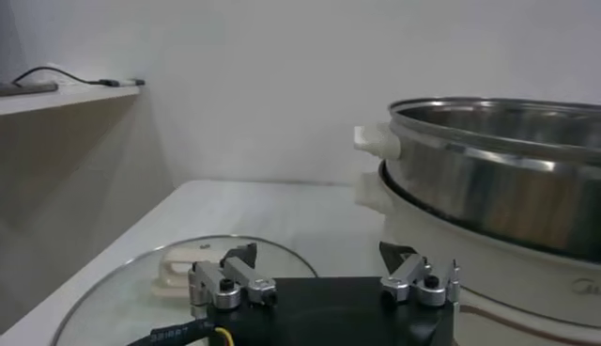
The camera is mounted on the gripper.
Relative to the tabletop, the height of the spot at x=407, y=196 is 15.2 cm.
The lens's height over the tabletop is 27.1 cm.
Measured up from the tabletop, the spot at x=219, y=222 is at 0.0 cm.
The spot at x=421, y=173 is 17.9 cm above the tabletop.
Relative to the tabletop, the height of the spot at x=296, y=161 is 5.1 cm.
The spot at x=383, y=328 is 17.7 cm above the tabletop.
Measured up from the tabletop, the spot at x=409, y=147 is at 19.7 cm.
